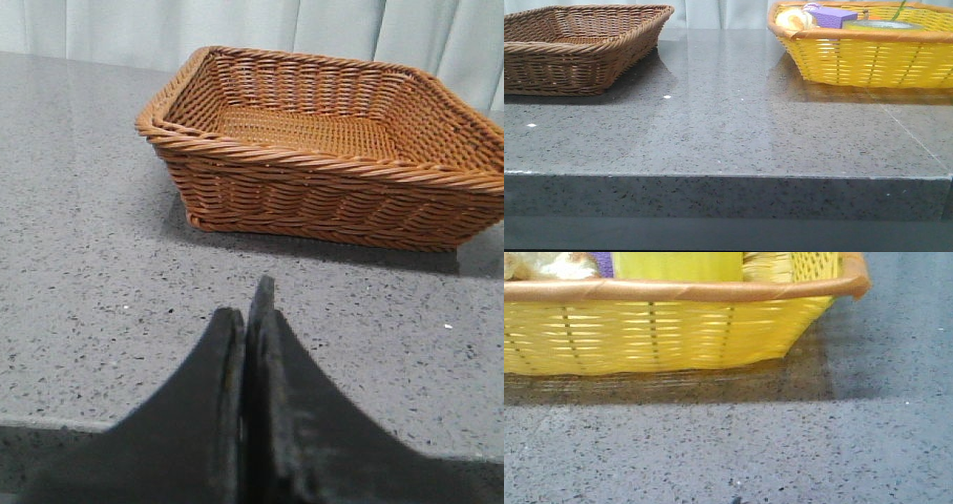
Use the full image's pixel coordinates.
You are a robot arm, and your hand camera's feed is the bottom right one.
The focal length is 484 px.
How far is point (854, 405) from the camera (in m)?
0.274
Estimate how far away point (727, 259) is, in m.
0.382
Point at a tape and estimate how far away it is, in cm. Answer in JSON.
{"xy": [683, 253], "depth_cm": 36.1}
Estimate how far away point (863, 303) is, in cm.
41.1
